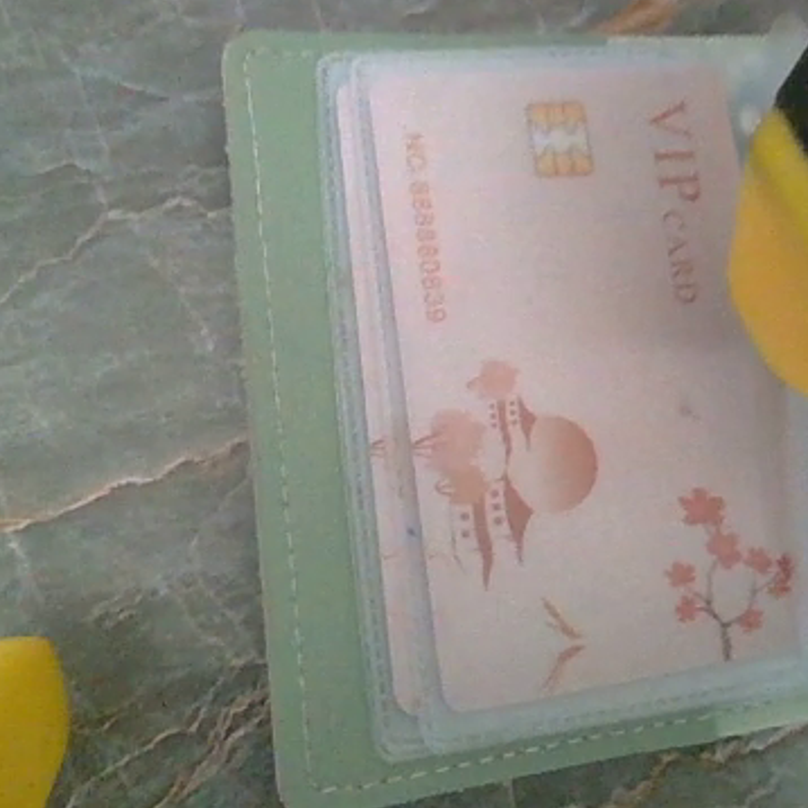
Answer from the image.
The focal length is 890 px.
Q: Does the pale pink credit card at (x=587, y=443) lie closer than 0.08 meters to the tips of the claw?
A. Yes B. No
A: A. Yes
